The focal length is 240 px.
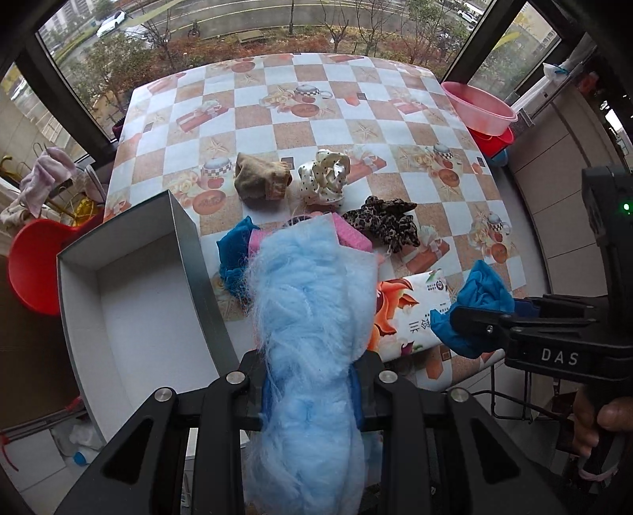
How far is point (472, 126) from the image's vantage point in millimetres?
734

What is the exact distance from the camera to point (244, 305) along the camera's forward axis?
1.008 ft

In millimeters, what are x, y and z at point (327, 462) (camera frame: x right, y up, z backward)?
(5, -61, -59)

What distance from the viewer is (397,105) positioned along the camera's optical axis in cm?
40.9

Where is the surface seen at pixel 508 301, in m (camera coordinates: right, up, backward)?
(0.140, -0.022, -0.128)

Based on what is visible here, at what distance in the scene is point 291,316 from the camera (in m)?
0.085

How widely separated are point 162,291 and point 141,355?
0.101m

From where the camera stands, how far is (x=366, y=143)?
37.7 cm

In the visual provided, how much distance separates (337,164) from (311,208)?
7.4cm

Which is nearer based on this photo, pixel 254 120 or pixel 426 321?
pixel 426 321

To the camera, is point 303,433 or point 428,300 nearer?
point 303,433

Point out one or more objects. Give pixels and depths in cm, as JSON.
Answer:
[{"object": "open grey cardboard box", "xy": [131, 300], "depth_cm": 28.5}]

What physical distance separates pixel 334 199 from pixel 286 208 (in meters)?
0.069

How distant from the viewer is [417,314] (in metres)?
0.260

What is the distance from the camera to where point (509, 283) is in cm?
35.6

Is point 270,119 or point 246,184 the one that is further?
point 270,119

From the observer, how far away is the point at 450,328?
0.519 ft

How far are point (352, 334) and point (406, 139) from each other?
17.37 inches
